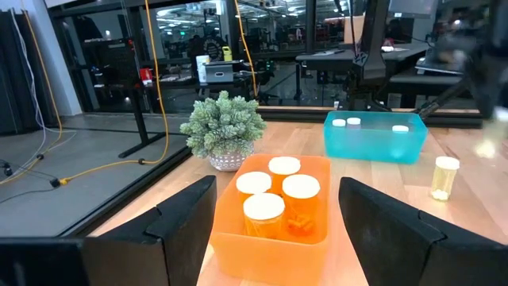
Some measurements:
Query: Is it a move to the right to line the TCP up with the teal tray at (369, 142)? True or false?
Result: True
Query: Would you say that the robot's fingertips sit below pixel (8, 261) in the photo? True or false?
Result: False
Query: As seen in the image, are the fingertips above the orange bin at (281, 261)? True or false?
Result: True
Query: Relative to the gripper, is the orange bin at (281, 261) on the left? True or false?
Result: False
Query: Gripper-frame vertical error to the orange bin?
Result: Down 135 mm
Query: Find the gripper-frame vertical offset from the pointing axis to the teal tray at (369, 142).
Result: Down 104 mm
